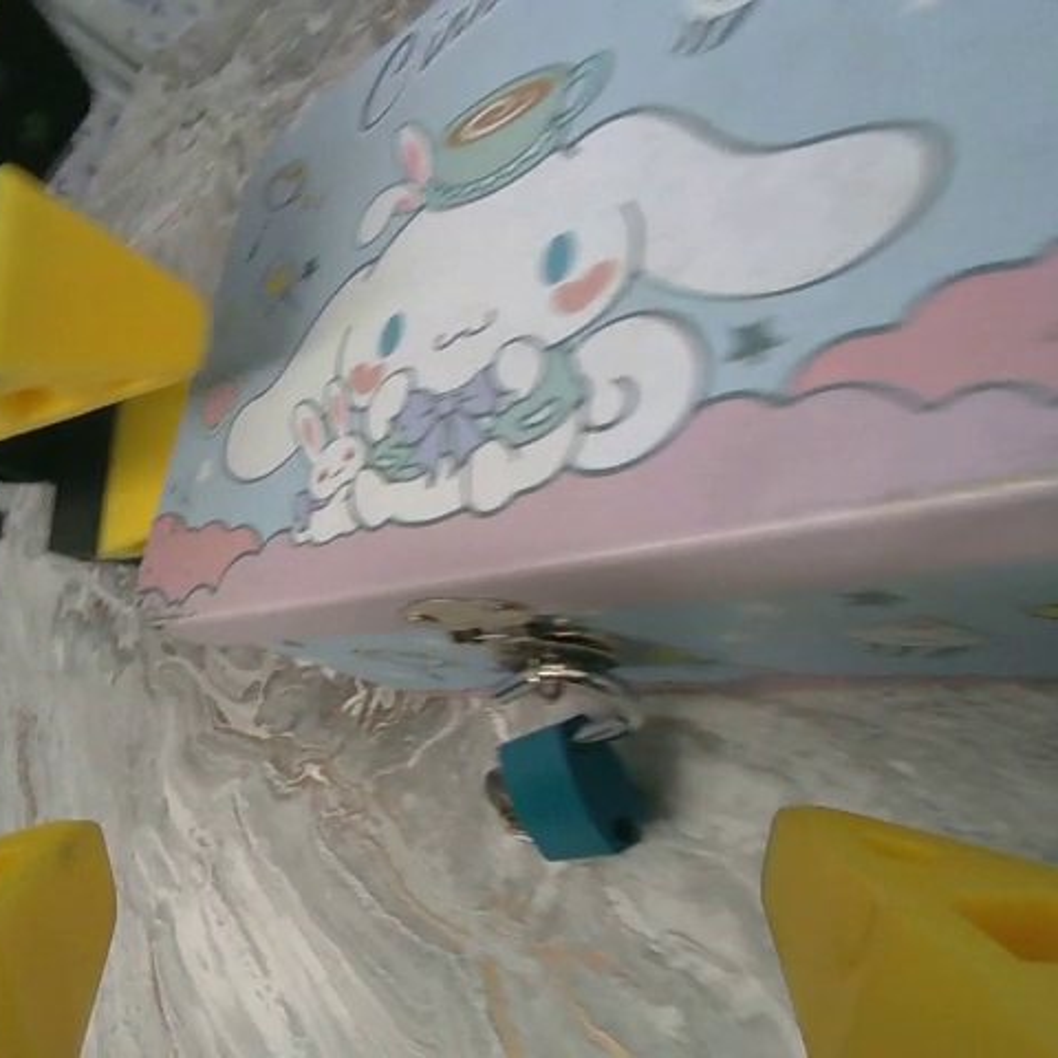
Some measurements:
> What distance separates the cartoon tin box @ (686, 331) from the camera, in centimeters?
9.8 cm
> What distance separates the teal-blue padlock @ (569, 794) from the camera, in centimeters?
15.1 cm
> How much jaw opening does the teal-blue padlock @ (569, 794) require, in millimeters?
23 mm
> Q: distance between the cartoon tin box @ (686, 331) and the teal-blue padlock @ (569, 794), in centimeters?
8.7 cm
